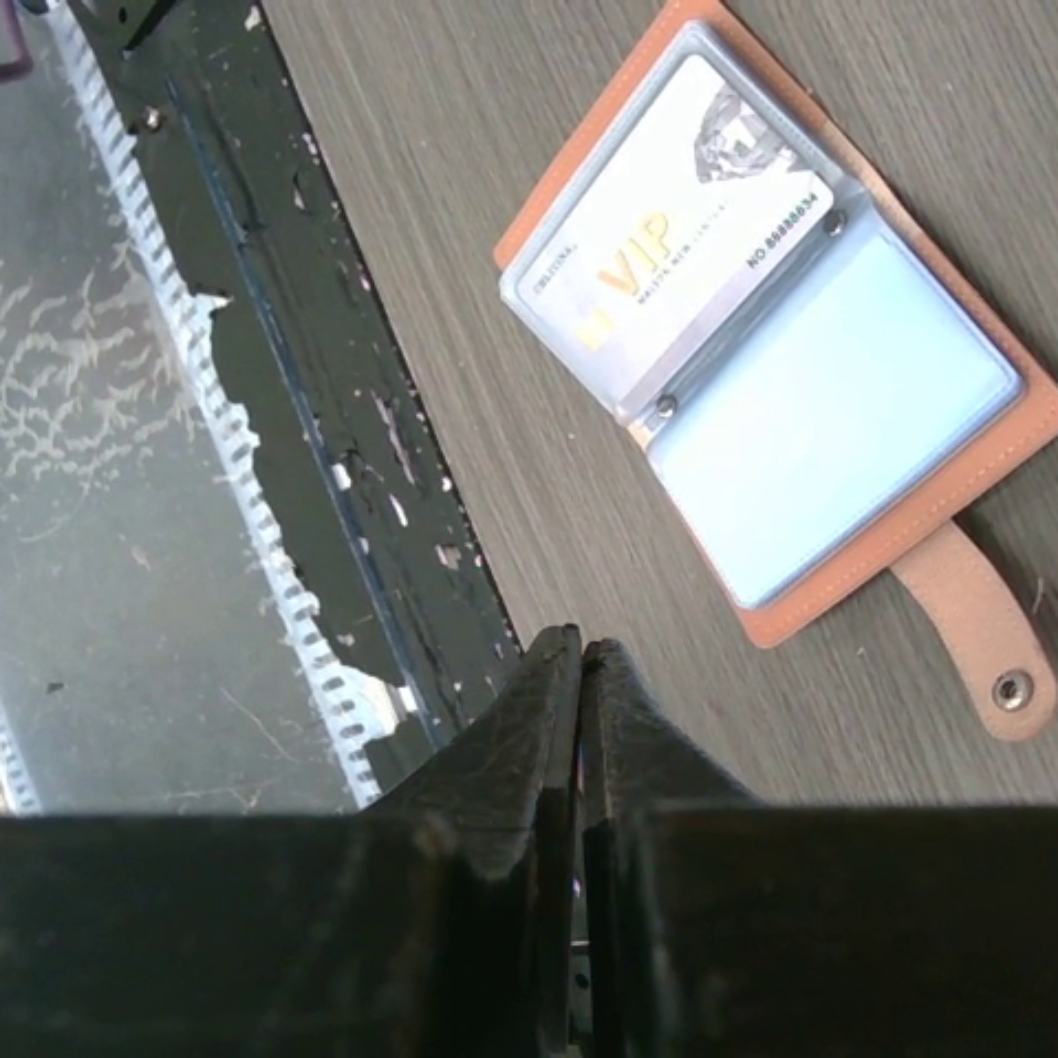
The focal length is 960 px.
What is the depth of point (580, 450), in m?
0.317
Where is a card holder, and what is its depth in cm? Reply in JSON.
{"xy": [827, 395], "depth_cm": 23.8}
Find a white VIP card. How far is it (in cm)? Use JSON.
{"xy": [704, 199], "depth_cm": 25.4}
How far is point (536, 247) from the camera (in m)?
0.285
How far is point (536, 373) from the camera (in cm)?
32.1
